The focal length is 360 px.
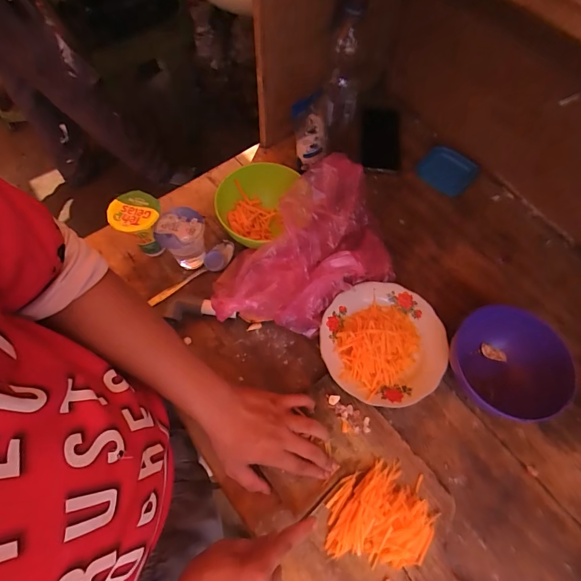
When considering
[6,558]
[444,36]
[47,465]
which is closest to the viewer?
[6,558]

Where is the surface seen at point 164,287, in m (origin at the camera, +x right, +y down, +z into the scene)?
(-0.203, -0.005, 0.578)

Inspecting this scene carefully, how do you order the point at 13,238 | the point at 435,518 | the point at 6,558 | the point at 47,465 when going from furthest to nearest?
1. the point at 435,518
2. the point at 13,238
3. the point at 47,465
4. the point at 6,558

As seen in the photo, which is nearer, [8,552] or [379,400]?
[8,552]

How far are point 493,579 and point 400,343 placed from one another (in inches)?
11.63

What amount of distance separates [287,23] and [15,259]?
487mm

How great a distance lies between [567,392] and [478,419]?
113 mm

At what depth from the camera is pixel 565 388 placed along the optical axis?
17.58 inches

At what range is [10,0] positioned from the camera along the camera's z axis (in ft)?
2.728

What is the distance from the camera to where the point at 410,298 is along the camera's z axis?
1.778 ft

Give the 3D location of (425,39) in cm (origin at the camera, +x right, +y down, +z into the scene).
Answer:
(21.6, -40.4, 57.6)

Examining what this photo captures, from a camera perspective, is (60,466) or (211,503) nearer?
(60,466)

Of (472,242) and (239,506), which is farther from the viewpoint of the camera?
(472,242)

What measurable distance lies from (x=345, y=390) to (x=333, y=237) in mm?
215

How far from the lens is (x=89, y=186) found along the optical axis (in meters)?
1.661

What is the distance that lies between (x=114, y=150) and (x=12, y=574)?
61.46 inches

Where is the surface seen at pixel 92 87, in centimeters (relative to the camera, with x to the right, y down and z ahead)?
(-63.4, -65.1, 114.7)

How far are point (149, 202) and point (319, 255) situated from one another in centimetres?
26.2

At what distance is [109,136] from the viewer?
135.6 centimetres

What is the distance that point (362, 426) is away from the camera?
0.485 metres

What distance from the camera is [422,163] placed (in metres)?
0.720

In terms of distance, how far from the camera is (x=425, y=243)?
0.609 meters

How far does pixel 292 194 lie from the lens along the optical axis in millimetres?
516
